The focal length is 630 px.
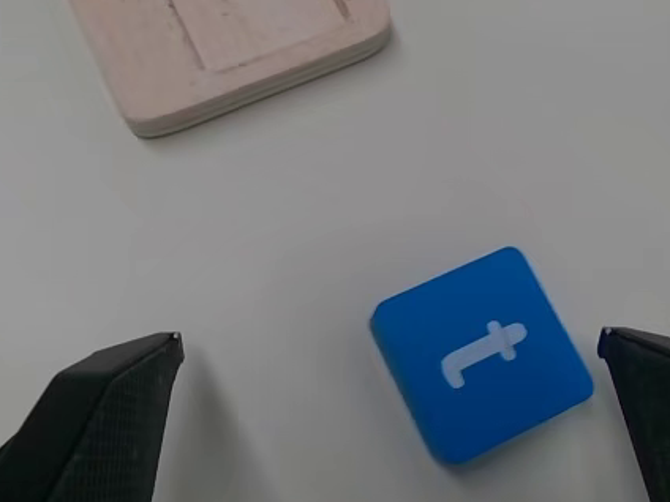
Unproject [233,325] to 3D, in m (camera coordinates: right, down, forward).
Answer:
(-0.018, 0.014, 0.112)

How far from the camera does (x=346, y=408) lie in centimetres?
10.8

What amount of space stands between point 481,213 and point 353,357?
38 mm

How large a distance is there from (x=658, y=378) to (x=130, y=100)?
0.337 ft

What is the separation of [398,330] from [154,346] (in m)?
0.04

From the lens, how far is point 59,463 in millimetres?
61

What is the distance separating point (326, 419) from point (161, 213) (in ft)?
0.16

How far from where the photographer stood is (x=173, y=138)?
0.12 meters

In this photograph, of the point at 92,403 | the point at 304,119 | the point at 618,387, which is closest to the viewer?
the point at 92,403

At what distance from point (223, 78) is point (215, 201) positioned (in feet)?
0.08

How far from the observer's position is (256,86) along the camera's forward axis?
4.98 inches

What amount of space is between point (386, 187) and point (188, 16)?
0.175 feet

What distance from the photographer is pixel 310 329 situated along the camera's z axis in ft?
0.37

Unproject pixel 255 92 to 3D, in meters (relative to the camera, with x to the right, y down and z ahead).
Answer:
(-0.016, -0.032, 0.127)

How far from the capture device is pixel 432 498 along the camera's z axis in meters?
0.10

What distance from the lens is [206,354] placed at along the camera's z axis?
110mm

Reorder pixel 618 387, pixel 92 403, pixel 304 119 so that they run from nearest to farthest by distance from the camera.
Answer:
pixel 92 403
pixel 618 387
pixel 304 119

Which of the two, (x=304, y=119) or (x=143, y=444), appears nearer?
(x=143, y=444)

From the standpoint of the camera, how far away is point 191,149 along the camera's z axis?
125 millimetres

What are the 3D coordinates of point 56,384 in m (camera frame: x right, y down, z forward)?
(-0.033, 0.016, 0.073)

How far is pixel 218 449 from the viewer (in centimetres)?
10.5

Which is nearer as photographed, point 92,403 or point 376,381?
point 92,403
